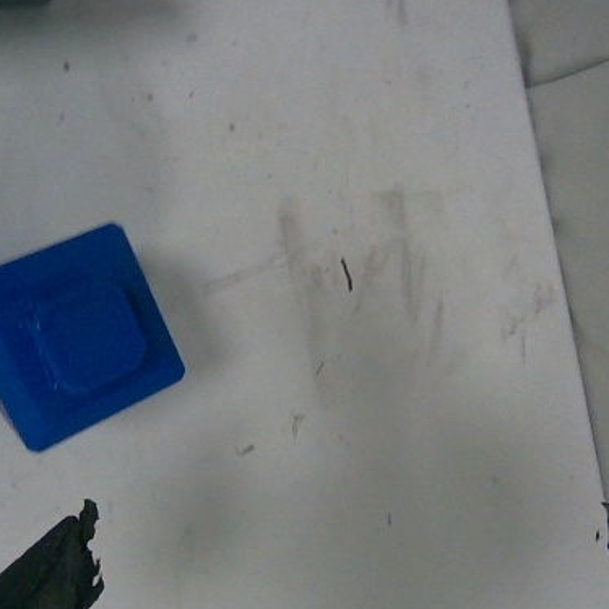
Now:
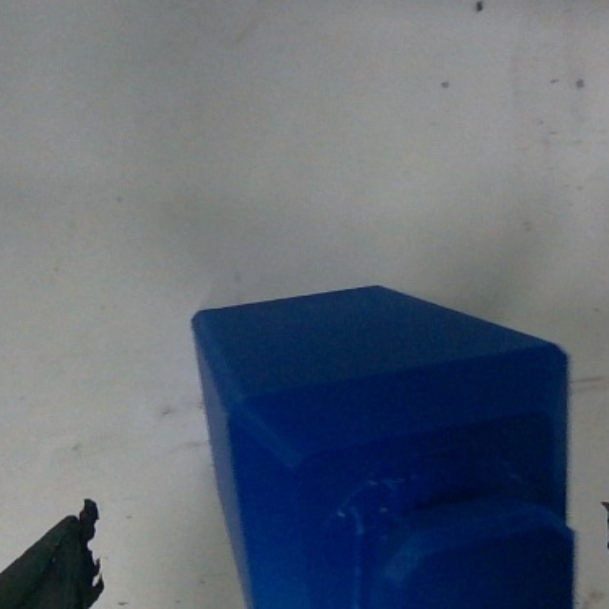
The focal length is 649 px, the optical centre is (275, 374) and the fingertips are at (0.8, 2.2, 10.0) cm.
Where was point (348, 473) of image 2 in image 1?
[16, 304]
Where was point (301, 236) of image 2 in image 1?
[1, 230]
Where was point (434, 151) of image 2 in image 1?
[71, 158]
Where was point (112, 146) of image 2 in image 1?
out of view
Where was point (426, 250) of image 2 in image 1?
[88, 219]
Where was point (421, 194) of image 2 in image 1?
[72, 185]
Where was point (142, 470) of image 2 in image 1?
out of view
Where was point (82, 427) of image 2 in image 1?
out of view
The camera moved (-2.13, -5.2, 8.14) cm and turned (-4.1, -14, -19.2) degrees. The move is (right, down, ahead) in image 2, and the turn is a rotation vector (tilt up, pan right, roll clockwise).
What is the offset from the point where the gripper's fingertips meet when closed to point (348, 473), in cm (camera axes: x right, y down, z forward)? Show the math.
Same point in image 1: (16, 304)
Lens distortion: small
Without the rotation = (16, 304) rotated by (4.1, 14, 19.2) degrees = (224, 210)
Disparity in y = 210 - 473 = -263 px
Pixels from centre = 210 - 374 = -164 px
Depth = (focal length × move down - pixels from centre × move ahead) / disparity = (649 × (-5.2) - (-164) × 8.14) / (-263) = (-3374.8 - (-1334.96)) / (-263) = -2039.84 / (-263) = 7.8 cm
Right of the camera = (x - centre x) × depth / focal length = (348 - 275) × 7.8 / 649 = 0.9 cm
Down from the camera = (y - centre y) × depth / focal length = (473 - 374) × 7.8 / 649 = 1.2 cm
Offset = (right, down, depth) - fingertips = (0.9, 1.2, 7.8) - (0.8, 2.2, 10.0) = (0.1, -1.0, -2.2) cm
Is that point where the fingertips would close? no
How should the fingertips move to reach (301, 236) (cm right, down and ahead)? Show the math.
Same point in image 1: (1, 230)
Lens distortion: small
Without the rotation = (1, 230) rotated by (4.1, 14, 19.2) degrees = (233, 137)
Disparity in y = 137 - 236 = -99 px
Pixels from centre = 137 - 374 = -237 px
Depth = (focal length × move down - pixels from centre × move ahead) / disparity = (649 × (-5.2) - (-237) × 8.14) / (-99) = (-3374.8 - (-1929.18)) / (-99) = -1445.62 / (-99) = 14.6 cm
Right of the camera = (x - centre x) × depth / focal length = (301 - 275) × 14.6 / 649 = 0.6 cm
Down from the camera = (y - centre y) × depth / focal length = (236 - 374) × 14.6 / 649 = -3.1 cm
Offset = (right, down, depth) - fingertips = (0.6, -3.1, 14.6) - (0.8, 2.2, 10.0) = (-0.2, -5.3, 4.6) cm
Is that point where the fingertips would close? no
